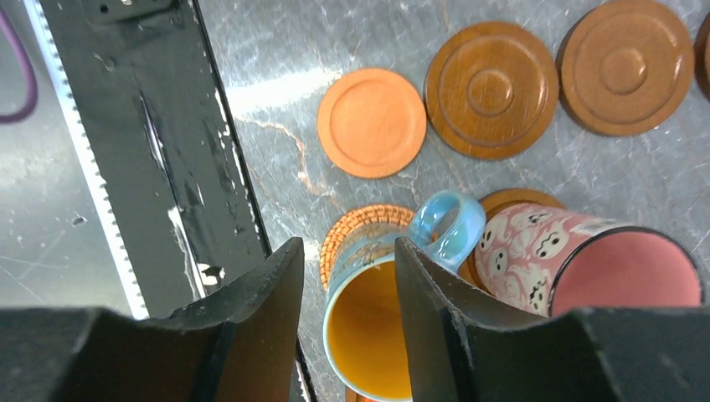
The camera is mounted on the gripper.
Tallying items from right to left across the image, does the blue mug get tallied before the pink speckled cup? No
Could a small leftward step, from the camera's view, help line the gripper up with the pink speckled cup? No
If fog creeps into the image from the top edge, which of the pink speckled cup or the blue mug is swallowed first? The pink speckled cup
